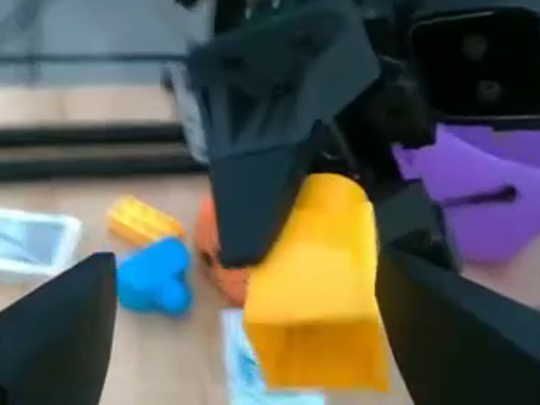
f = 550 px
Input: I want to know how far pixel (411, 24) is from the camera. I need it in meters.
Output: 0.198 meters from the camera.
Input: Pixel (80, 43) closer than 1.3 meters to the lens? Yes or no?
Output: No
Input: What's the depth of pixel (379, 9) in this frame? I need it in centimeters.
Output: The camera is 19.2 centimeters from pixel (379, 9).
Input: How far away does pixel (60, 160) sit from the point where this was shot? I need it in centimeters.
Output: Depth: 53.2 centimeters.
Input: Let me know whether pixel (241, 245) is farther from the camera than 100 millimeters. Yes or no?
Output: Yes
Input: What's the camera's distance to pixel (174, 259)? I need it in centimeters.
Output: Around 44.9 centimeters.
